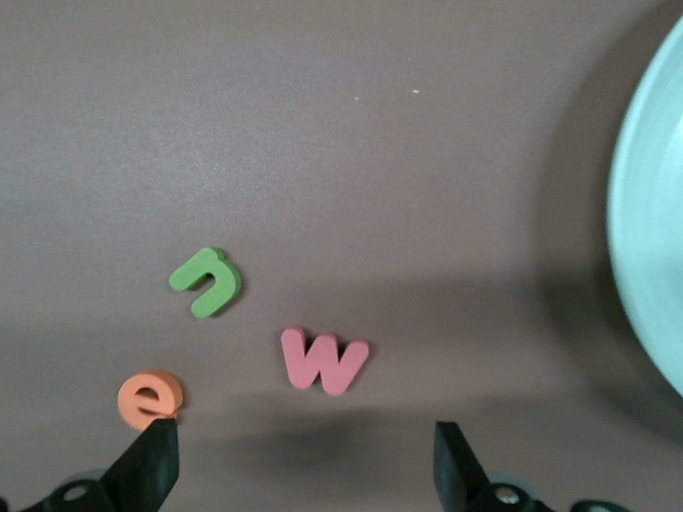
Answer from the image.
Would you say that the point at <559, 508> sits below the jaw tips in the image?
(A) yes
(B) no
A
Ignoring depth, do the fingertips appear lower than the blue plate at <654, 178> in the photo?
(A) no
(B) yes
B
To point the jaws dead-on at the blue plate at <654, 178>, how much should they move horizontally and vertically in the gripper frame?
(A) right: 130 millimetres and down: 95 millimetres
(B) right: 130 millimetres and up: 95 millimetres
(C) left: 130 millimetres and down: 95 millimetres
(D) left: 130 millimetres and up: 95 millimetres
B
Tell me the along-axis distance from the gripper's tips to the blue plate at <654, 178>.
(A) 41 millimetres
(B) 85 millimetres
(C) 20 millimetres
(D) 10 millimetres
D
